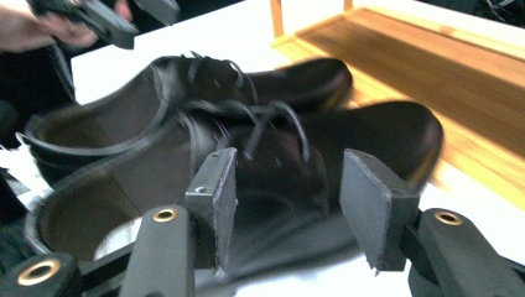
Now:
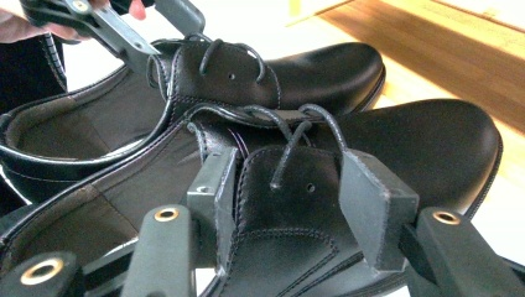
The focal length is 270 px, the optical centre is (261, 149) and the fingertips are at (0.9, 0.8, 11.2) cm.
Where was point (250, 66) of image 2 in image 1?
[231, 75]
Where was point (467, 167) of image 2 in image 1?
[412, 155]
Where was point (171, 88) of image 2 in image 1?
[167, 90]
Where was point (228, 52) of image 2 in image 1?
[212, 64]
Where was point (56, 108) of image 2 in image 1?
[74, 111]
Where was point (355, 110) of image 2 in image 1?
[323, 111]
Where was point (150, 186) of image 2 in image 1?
[149, 168]
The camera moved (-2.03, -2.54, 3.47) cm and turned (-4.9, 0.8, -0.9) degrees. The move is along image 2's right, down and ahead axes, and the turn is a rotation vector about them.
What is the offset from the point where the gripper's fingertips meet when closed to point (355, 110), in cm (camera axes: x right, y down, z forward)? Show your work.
Match in image 1: (323, 111)
Lens distortion: small
With the camera's turn undone = (323, 111) rotated by (4.9, -0.8, 0.9) degrees = (321, 88)
Shift in x = 321 - 355 = -34 px
Pixels from centre = 321 - 261 = 60 px
Depth = (focal length × move right - pixels from centre × move ahead) / shift = (270 × (-2.03) - 60 × 3.47) / (-34) = (-548.1 - 208.2) / (-34) = -756.3 / (-34) = 22.2 cm
Right of the camera = (x - centre x) × depth / focal length = (355 - 261) × 22.2 / 270 = 7.7 cm
Down from the camera = (y - centre y) × depth / focal length = (110 - 149) × 22.2 / 270 = -3.2 cm
From the fingertips = (right, down, depth) - fingertips = (7.7, -3.2, 22.2) - (0.9, 0.8, 11.2) = (6.8, -4.0, 11.0) cm
Would the fingertips close on that exact spot? no
